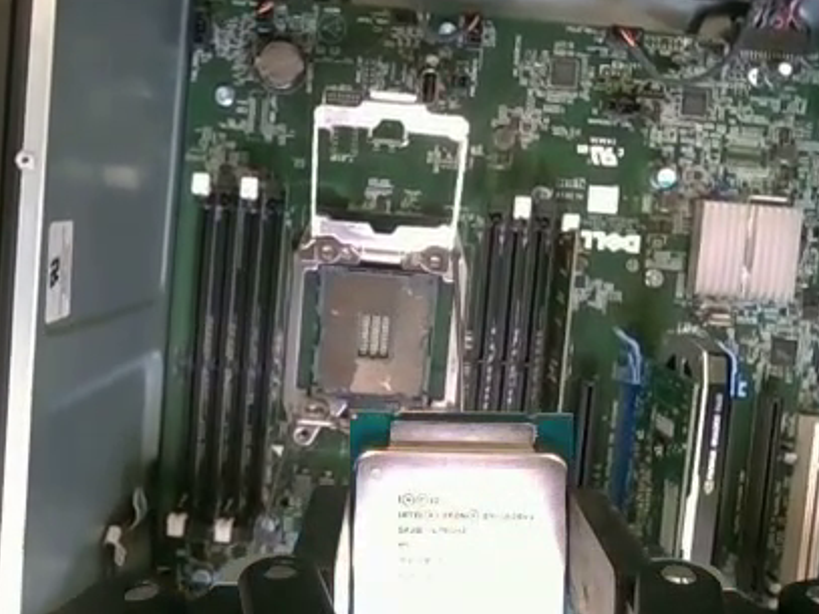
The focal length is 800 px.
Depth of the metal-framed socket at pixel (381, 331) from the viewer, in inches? The camera is 13.7 in from the metal-framed socket at pixel (381, 331).
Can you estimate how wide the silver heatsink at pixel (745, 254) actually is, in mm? That'd be about 48 mm.
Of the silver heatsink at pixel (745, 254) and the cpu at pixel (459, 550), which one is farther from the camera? The silver heatsink is further.
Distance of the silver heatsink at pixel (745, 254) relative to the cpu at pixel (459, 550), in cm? Roughly 23.8 cm in a straight line.
